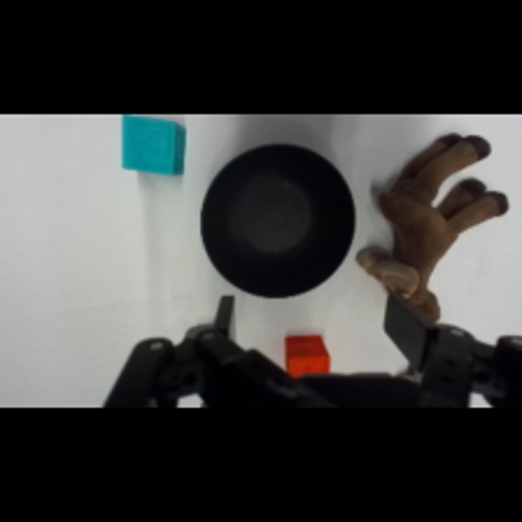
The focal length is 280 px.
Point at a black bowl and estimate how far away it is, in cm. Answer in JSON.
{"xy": [278, 220], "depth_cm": 38.3}
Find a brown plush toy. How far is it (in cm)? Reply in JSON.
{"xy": [425, 234], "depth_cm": 33.8}
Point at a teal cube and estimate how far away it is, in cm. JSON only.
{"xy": [150, 145], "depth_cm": 31.7}
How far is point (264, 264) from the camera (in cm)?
38.9
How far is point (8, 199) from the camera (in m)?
0.372
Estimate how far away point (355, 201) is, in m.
0.379
